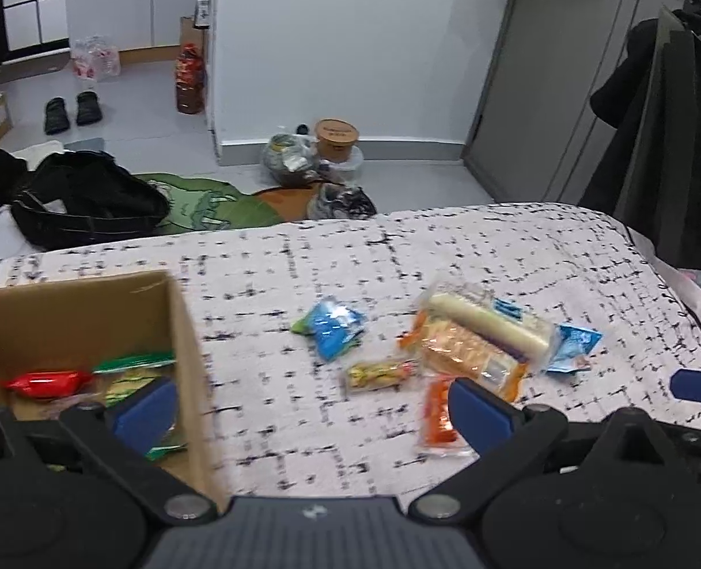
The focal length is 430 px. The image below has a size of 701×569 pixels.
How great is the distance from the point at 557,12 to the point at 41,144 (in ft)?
6.175

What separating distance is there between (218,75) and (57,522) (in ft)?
4.479

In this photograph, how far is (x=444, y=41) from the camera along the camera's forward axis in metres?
1.246

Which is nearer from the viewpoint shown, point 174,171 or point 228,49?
point 228,49

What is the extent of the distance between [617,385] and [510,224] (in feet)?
0.730

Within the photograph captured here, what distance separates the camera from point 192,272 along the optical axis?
0.371 m

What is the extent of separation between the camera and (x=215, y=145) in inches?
52.95

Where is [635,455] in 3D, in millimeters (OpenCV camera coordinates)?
(65, 38, 75)

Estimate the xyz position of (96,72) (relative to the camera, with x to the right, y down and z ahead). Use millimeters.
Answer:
(-1261, -1082, 1693)

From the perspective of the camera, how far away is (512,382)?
0.321 meters

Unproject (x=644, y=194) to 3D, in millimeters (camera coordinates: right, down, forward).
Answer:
(446, -132, 525)

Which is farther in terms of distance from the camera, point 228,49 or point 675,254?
point 228,49

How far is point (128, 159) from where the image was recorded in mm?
1288

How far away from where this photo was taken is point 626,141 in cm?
61.7

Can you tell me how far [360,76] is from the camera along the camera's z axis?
1284 mm

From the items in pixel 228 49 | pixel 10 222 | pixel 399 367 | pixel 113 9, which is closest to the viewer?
pixel 399 367

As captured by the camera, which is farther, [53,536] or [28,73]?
[28,73]

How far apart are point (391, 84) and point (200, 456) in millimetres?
1396

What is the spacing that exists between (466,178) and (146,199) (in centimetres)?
112.3

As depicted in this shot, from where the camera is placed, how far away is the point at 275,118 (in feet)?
4.342

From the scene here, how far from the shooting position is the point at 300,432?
28.7 centimetres

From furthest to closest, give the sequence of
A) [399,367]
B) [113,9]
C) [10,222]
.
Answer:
[113,9], [10,222], [399,367]

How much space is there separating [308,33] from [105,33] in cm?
145.6
